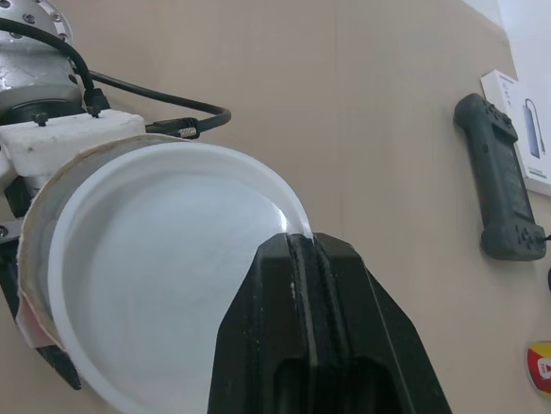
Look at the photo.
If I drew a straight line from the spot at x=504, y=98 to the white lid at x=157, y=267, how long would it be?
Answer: 60 centimeters
